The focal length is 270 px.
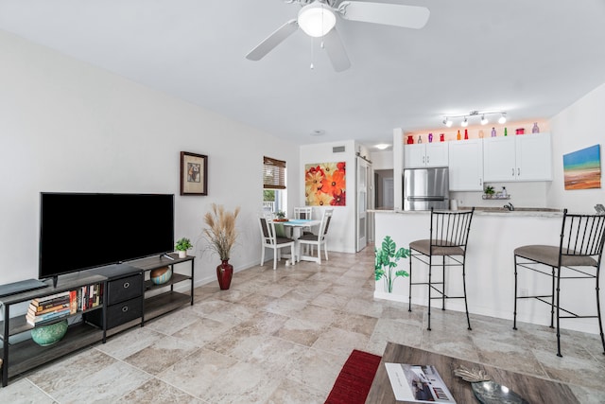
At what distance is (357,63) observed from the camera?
2.64 meters

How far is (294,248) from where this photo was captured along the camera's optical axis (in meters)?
5.20

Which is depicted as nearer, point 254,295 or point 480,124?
point 254,295

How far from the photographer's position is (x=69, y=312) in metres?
2.12

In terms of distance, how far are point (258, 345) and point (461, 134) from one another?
5.16 m

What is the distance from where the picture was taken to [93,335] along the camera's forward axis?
7.42ft

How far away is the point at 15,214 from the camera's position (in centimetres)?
219

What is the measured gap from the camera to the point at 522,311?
2.75 meters

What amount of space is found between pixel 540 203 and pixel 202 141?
581cm

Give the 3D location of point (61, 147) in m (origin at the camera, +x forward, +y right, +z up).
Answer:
(2.46, -2.22, 0.51)

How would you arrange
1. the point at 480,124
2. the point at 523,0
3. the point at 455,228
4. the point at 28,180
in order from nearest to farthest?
the point at 523,0 → the point at 28,180 → the point at 455,228 → the point at 480,124

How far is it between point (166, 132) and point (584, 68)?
467cm

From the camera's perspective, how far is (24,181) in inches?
87.8

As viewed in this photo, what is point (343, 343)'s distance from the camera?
2314 millimetres

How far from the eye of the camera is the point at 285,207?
6.08 meters

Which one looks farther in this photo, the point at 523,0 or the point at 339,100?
the point at 339,100

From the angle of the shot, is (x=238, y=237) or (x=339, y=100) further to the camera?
(x=238, y=237)

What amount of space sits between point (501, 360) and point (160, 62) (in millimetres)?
3972

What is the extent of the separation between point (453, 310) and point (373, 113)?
292 cm

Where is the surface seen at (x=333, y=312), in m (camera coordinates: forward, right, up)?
(2.94, 0.34, -1.22)

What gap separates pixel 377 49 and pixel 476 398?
2553 mm

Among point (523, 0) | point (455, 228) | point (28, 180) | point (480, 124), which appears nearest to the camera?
point (523, 0)

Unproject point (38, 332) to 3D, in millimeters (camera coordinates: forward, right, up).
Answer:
(2051, -2037, -1006)
